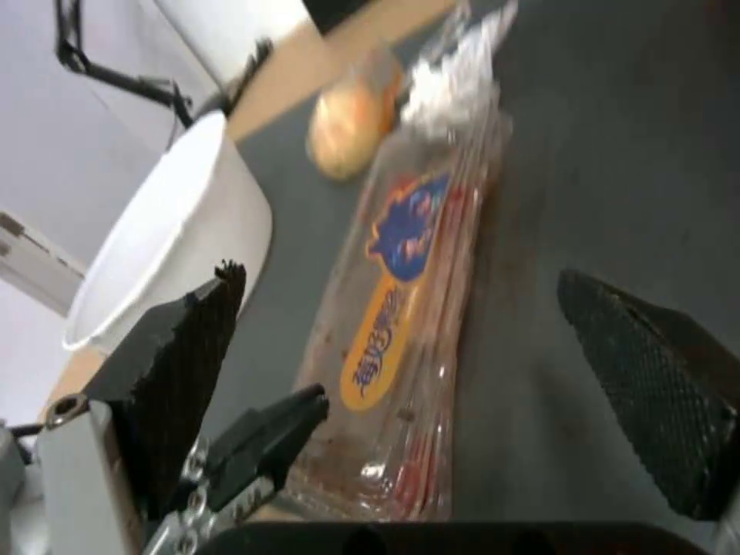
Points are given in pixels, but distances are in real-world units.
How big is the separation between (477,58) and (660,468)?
28.3 centimetres

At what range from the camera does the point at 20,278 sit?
854 mm

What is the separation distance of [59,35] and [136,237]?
52.6 centimetres

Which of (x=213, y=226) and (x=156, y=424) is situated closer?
(x=156, y=424)

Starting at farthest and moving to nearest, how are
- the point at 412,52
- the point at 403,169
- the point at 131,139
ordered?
1. the point at 131,139
2. the point at 412,52
3. the point at 403,169

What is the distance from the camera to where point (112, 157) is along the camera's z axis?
1.107 m

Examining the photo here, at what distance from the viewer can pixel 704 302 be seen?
16.7 centimetres

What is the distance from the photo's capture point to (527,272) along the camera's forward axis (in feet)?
0.746

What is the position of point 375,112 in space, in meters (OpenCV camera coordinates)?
(0.004, -0.119, 0.353)

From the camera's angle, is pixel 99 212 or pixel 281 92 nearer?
pixel 281 92

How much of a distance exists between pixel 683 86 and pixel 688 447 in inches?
8.76

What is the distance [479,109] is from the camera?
277 mm

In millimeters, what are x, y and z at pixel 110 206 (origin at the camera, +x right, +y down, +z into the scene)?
(-754, -160, 1083)

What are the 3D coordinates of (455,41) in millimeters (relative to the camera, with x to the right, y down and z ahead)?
(84, -178, 371)

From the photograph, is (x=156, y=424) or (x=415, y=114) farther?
(x=415, y=114)

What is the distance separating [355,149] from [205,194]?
138 millimetres

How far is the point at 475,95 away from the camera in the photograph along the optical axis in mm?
292

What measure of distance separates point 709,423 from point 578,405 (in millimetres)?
116

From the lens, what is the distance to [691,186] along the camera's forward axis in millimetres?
195

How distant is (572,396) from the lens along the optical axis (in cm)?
18.1

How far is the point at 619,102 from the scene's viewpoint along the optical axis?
0.244 m

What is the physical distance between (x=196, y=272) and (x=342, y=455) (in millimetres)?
205

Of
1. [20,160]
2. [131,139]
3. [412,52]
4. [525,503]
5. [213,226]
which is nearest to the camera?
[525,503]
